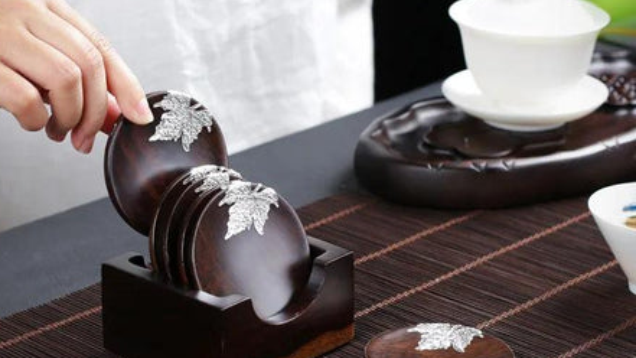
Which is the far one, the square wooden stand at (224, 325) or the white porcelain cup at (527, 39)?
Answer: It's the white porcelain cup.
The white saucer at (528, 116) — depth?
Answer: Estimated at 47 inches.
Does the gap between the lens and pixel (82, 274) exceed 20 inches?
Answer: Yes.
